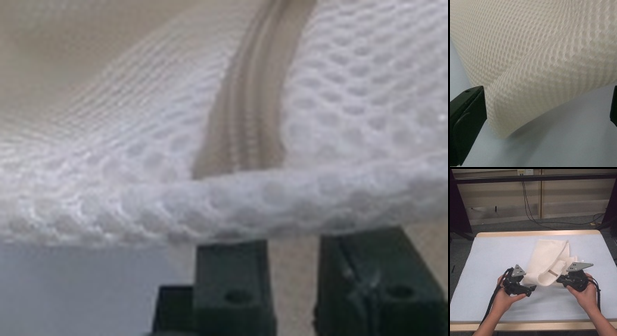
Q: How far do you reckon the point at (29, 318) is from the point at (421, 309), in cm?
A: 13.3
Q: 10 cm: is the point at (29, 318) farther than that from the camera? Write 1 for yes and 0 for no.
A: 1
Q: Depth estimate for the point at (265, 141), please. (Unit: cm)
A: 11.1
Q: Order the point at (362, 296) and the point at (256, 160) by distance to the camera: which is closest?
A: point at (362, 296)
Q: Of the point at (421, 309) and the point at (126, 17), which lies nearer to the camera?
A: point at (421, 309)
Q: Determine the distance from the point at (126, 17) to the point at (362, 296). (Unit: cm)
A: 13.1
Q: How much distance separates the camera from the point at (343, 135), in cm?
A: 10.5
